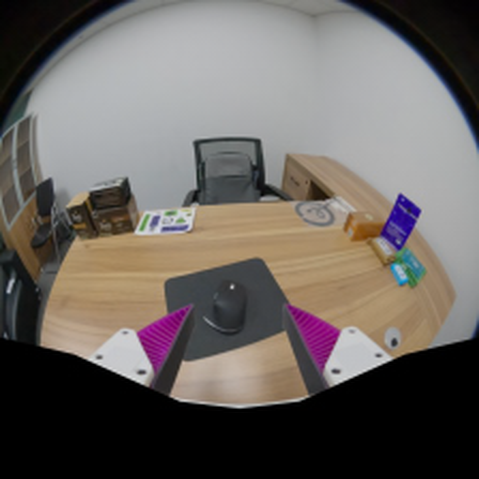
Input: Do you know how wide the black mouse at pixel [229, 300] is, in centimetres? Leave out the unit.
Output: 6.1
